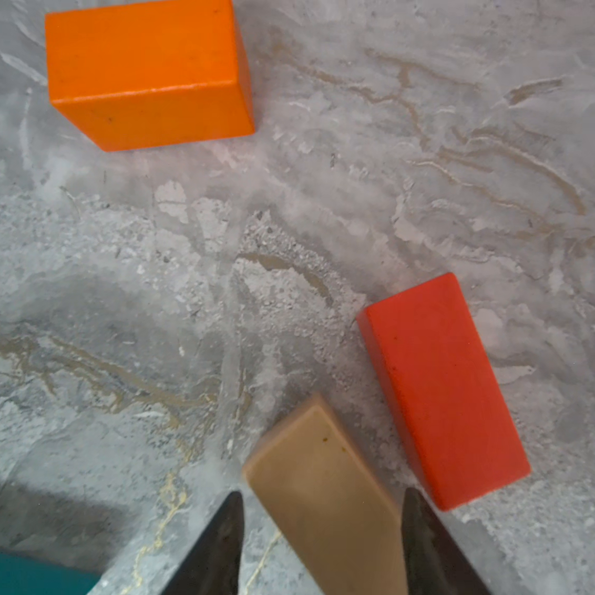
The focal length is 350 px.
* **the orange block at (149, 66) position wrt fingertips:** left: 2.3 in; up: 4.0 in; forward: 2.8 in
